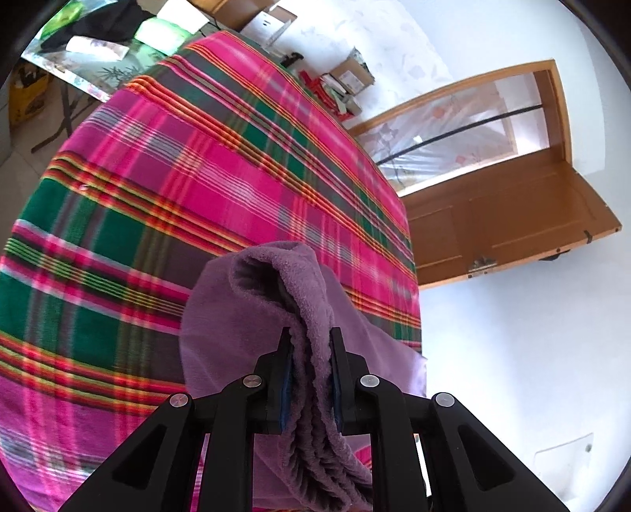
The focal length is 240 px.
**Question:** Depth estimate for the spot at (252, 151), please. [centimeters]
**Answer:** 26.9cm

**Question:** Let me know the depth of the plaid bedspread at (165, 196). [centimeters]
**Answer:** 17.3cm

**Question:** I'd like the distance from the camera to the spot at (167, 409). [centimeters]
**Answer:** 5.8cm

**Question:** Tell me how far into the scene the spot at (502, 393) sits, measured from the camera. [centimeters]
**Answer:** 91.7cm

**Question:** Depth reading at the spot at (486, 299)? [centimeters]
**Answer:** 123.4cm

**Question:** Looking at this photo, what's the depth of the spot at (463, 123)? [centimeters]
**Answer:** 129.5cm

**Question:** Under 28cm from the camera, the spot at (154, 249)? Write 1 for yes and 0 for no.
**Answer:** 1

